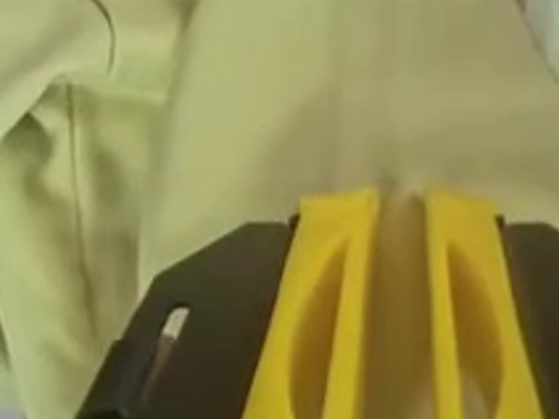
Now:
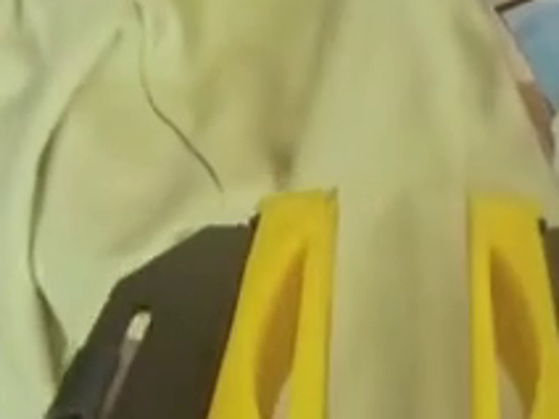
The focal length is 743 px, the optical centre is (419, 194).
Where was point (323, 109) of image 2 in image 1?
out of view
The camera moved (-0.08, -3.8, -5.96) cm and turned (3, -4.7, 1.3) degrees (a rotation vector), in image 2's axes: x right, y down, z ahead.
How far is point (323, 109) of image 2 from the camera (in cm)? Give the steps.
In image 1: out of view, so can't triangulate
Depth: about 31.3 cm
